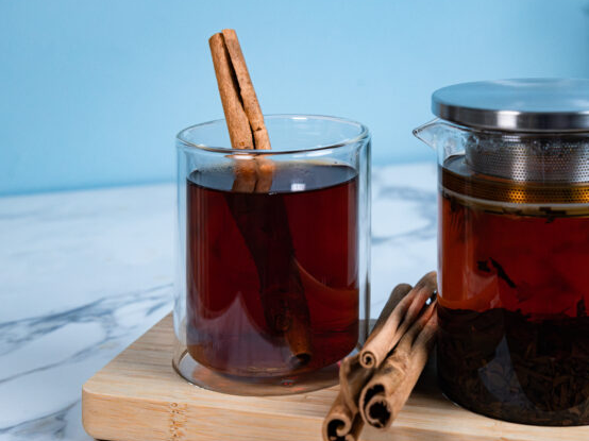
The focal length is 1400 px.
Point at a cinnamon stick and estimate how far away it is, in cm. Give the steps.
Position in the image: (261, 182)
Endpoints: (222, 32), (299, 363)
Size in the image = √((299 − 222)² + (363 − 32)²) = 340 px
Actual size ≈ 14.2 cm
Depth = focal length × actual size / size in the image = 1400 × 14.2 / 340 = 58.5 cm
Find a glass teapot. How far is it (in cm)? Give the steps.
Position in the image: (557, 248)
Endpoints: (544, 79), (570, 423)
Size in the image = √((570 − 544)² + (423 − 79)²) = 345 px
Actual size ≈ 13.5 cm
Depth = focal length × actual size / size in the image = 1400 × 13.5 / 345 = 54.8 cm
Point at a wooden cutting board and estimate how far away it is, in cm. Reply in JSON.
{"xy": [423, 433], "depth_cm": 55.3}
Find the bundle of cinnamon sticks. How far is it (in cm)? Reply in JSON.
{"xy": [384, 366], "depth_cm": 55.2}
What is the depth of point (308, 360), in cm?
59.3
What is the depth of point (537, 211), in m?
0.53
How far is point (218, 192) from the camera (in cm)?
56.8
